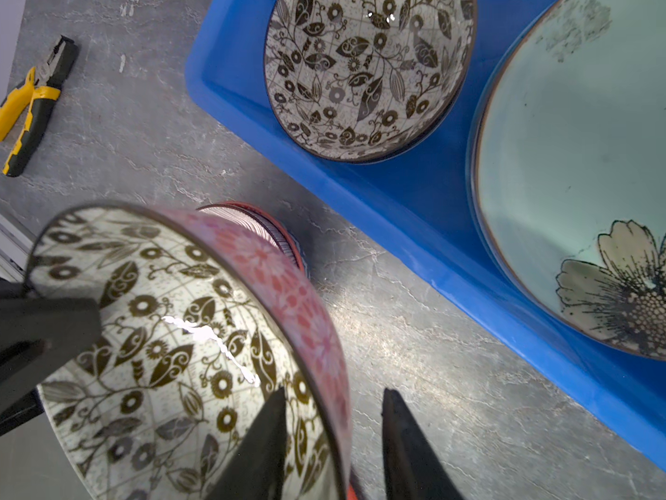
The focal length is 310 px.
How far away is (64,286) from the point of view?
0.108 meters

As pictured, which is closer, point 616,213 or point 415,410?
point 616,213

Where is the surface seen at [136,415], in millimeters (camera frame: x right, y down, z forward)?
(-81, 63, 134)

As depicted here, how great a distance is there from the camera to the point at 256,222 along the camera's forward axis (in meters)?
0.207

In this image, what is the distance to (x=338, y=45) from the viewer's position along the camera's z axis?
8.10 inches

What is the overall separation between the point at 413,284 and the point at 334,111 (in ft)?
0.448

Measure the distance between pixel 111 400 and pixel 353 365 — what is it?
18.6 cm

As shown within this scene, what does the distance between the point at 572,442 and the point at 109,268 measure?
0.994 ft

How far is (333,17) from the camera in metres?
0.196

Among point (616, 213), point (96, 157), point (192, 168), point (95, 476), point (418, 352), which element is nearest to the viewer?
point (95, 476)

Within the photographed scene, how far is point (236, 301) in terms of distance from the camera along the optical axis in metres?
0.138

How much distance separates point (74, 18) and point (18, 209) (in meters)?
0.231

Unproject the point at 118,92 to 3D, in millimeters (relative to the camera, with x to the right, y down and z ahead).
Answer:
(-226, -156, 321)

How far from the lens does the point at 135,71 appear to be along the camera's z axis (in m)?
0.311

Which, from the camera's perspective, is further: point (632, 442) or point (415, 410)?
point (415, 410)

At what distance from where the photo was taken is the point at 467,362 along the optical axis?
246mm

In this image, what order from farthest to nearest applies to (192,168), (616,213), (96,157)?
(96,157) → (192,168) → (616,213)

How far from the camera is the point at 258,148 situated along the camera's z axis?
0.554 feet

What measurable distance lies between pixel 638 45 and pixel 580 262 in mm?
113

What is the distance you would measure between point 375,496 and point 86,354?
0.268 metres

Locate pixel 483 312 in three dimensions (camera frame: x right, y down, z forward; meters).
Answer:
(0.068, 0.026, 0.144)

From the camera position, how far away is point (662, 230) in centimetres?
17.0

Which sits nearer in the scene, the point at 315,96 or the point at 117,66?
the point at 315,96
